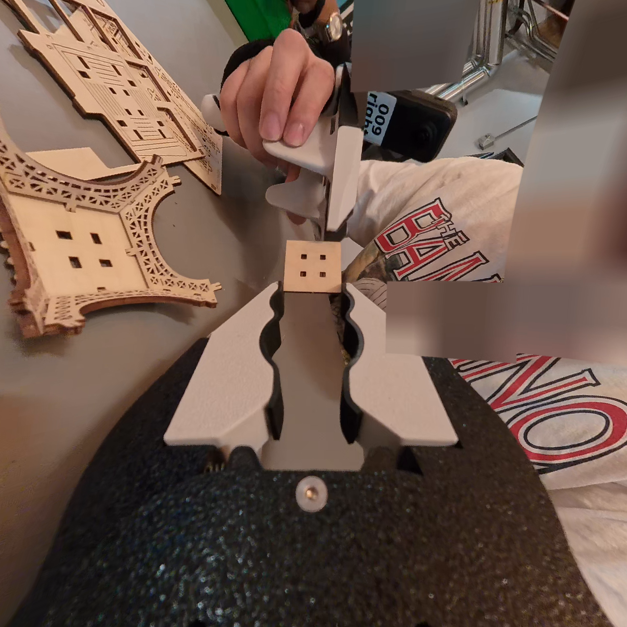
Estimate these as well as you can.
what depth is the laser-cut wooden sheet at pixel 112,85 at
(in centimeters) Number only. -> 15.1
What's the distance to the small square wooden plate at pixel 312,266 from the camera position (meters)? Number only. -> 0.148
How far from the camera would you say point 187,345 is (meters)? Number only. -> 0.133
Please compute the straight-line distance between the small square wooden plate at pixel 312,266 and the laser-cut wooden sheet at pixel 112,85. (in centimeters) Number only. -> 15.6
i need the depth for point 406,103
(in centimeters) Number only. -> 21.3
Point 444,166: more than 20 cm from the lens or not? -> yes
